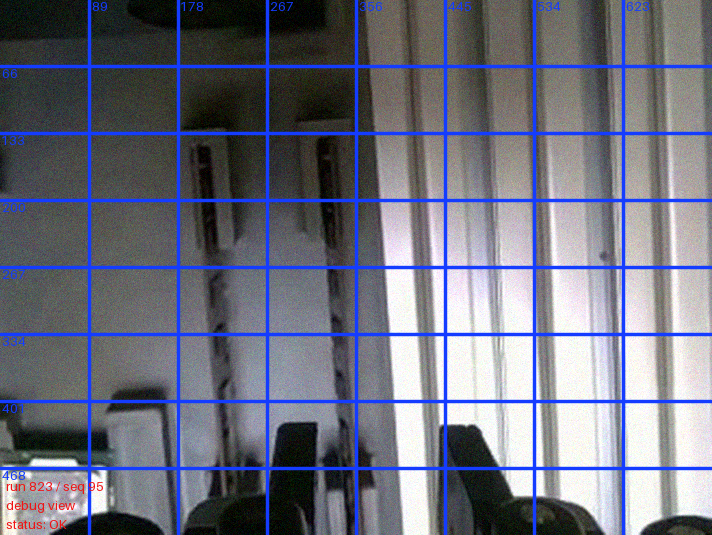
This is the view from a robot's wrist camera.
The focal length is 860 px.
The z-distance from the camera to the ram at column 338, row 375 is 280 millimeters.
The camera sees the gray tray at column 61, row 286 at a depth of 268 millimeters.
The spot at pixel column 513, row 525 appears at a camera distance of 116 millimeters.
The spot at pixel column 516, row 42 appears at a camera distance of 269 millimeters.
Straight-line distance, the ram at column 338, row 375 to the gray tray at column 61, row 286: 92 millimeters.
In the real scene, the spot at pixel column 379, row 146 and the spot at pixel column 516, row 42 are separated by 55 millimeters, point to point.
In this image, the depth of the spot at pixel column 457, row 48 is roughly 268 millimeters.
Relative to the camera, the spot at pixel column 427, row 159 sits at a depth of 274 millimeters.
